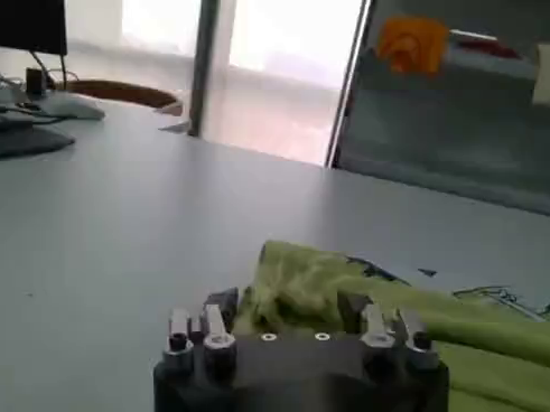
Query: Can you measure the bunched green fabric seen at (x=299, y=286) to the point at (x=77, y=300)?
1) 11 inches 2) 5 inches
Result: 2
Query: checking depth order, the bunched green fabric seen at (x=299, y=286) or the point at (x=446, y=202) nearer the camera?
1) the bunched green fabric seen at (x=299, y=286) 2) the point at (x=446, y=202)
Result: 1
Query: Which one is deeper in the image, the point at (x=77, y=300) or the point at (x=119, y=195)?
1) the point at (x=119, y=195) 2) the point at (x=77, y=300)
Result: 1
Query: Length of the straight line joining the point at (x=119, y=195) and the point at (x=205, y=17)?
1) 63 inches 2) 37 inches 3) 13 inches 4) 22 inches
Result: 1
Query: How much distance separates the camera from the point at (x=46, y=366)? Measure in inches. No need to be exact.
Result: 6 inches
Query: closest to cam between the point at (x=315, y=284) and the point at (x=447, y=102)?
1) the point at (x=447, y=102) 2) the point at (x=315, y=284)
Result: 2
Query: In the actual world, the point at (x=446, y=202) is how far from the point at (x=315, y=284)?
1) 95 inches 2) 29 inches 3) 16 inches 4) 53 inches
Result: 3
